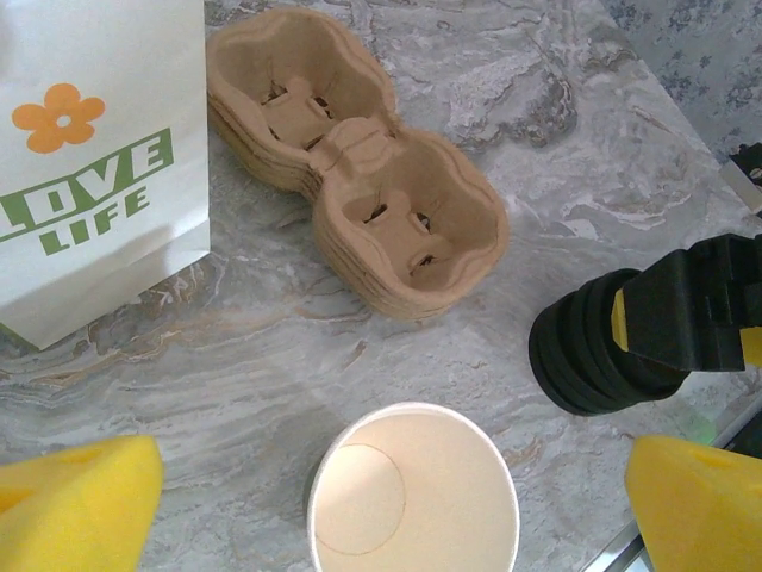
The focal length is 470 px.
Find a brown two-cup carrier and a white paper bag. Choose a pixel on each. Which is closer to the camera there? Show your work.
Brown two-cup carrier: at (370, 201), depth: about 29.8 cm
White paper bag: at (95, 155), depth: about 16.1 cm
Comparison: 16.1 < 29.8
Closer: white paper bag
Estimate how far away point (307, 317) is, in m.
0.31
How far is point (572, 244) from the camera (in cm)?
40.1
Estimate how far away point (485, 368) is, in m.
0.34
